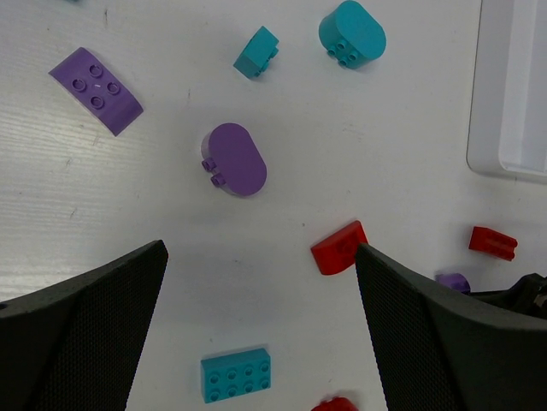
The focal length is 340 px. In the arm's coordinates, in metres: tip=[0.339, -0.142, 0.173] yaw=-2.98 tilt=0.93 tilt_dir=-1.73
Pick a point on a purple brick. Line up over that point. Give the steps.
Purple brick: pixel (82, 74)
Going straight down, the gripper lands at: (195, 224)
Offset right in the picture ≈ -0.087 m
Offset up in the picture ≈ 0.110 m
Picture right, in the arm's axes = (cos(yaw), sin(yaw)) = (cos(-2.98), sin(-2.98)) = (-0.987, -0.161)
Picture up, in the arm's axes = (-sin(yaw), cos(yaw)) = (0.161, -0.987)
Move = offset right × picture right + offset up × picture up = -0.087 × (-0.987, -0.161) + 0.110 × (0.161, -0.987) = (0.104, -0.095) m
New position = tip + move = (0.339, -0.142) + (0.104, -0.095) = (0.443, -0.237) m
Distance to move = √(0.104² + (-0.095)²) = 0.141 m
Lined up to begin with (within 0.02 m)? 0.141 ≥ 0.02, so no
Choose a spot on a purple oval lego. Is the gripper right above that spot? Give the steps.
Purple oval lego: pixel (228, 147)
Going straight down, the gripper lands at: (195, 224)
Offset right in the picture ≈ 0.020 m
Offset up in the picture ≈ 0.065 m
Picture right, in the arm's axes = (cos(yaw), sin(yaw)) = (cos(-2.98), sin(-2.98)) = (-0.987, -0.161)
Picture up, in the arm's axes = (-sin(yaw), cos(yaw)) = (0.161, -0.987)
Move = offset right × picture right + offset up × picture up = 0.020 × (-0.987, -0.161) + 0.065 × (0.161, -0.987) = (-0.009, -0.067) m
New position = tip + move = (0.339, -0.142) + (-0.009, -0.067) = (0.330, -0.209) m
Distance to move = √((-0.009)² + (-0.067)²) = 0.068 m
Lined up (within 0.02 m)? 0.068 ≥ 0.02, so no
